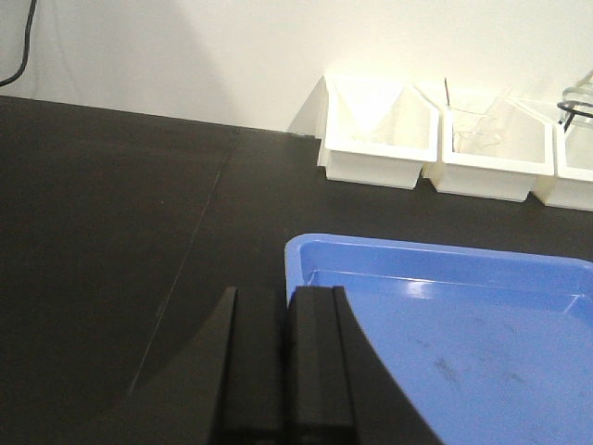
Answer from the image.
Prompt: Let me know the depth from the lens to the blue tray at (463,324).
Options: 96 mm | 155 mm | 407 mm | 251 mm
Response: 407 mm

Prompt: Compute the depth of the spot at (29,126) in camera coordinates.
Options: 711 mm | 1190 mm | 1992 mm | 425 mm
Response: 711 mm

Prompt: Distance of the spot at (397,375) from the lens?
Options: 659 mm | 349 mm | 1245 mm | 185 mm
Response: 349 mm

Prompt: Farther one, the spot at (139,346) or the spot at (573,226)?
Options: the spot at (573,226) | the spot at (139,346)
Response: the spot at (573,226)

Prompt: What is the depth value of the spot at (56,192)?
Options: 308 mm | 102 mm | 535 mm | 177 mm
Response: 535 mm

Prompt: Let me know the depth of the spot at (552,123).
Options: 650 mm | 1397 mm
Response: 650 mm

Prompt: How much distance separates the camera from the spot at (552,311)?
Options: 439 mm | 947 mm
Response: 439 mm

